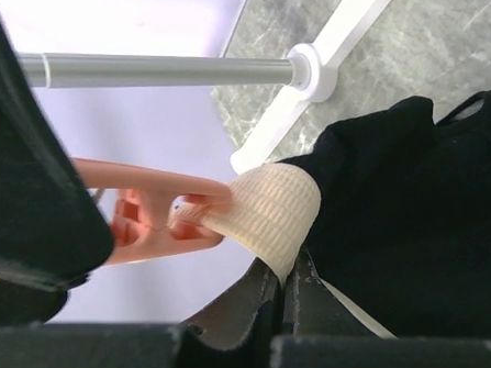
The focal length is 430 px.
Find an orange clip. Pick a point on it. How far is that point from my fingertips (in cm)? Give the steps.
Where the fingertips would meet: at (290, 253), depth ≈ 14.9 cm
Orange clip: at (141, 227), depth ≈ 9.8 cm
Forward = object depth - fingertip depth = 9.8 - 14.9 = -5.1 cm
Right of the fingertips ≈ -3.2 cm
Down from the fingertips ≈ -1.2 cm
Straight-line distance = √(forward² + right² + down²) = √((-5.1)² + (-3.2)² + (-1.2)²) = 6.1 cm
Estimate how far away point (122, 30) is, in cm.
58.6
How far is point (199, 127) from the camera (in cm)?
62.2
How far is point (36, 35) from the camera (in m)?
0.543
